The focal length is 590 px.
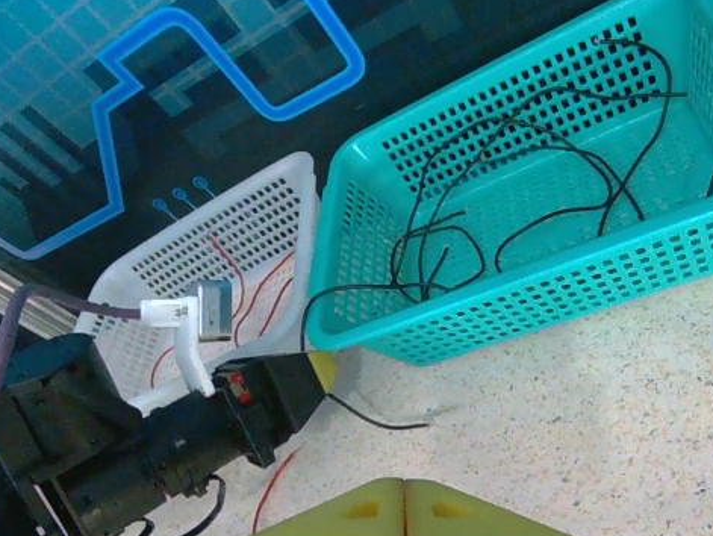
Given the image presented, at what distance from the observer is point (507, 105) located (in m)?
0.545

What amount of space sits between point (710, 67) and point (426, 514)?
0.467 m

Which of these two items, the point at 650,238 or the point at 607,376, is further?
the point at 607,376

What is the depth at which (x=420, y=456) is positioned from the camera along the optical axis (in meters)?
0.455

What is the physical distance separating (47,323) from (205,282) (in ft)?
2.141

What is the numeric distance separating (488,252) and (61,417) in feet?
1.197

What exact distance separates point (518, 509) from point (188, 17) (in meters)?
0.508

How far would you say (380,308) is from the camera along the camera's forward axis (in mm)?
523

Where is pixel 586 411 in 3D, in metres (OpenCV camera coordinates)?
(0.159, 0.099, 0.396)

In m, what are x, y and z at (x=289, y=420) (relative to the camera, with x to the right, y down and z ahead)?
(-0.047, 0.108, 0.419)

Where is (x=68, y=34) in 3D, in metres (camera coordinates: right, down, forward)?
(-0.277, -0.226, 0.597)

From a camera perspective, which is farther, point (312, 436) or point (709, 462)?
point (312, 436)

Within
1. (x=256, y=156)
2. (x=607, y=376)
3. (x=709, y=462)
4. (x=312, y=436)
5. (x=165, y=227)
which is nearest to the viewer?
(x=709, y=462)

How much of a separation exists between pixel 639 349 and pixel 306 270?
27.1cm

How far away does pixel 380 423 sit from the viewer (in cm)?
49.4

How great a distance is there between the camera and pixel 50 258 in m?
0.867

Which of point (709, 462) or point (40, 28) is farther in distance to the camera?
point (40, 28)

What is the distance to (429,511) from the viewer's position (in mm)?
78

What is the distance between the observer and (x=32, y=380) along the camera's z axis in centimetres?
32.2

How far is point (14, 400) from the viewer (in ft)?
1.060

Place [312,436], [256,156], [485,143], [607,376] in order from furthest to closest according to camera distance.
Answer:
[256,156] → [485,143] → [312,436] → [607,376]

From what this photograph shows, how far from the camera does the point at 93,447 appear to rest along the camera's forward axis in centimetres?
34.4

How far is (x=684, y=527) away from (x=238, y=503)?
374mm
